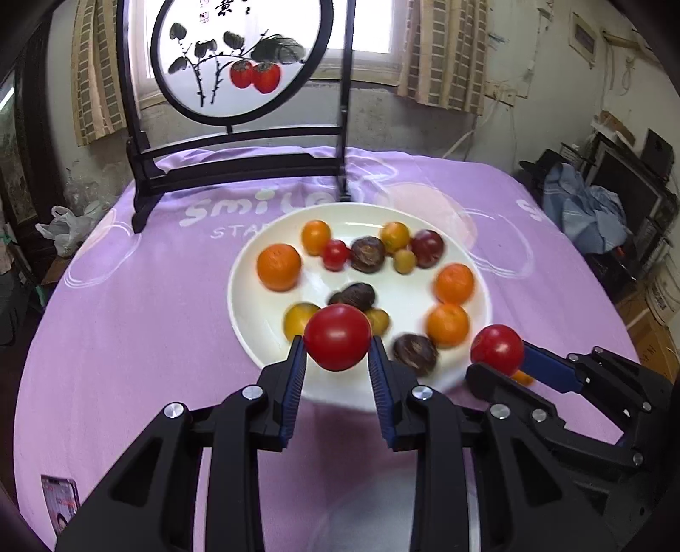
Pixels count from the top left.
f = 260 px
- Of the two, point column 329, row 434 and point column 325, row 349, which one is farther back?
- Point column 329, row 434 is further.
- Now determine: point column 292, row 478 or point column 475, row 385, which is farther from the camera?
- Probably point column 292, row 478.
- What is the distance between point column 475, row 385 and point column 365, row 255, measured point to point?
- Approximately 18.7 cm.
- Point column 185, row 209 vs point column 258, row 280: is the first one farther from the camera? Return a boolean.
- True
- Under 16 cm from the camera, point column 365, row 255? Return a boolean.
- False
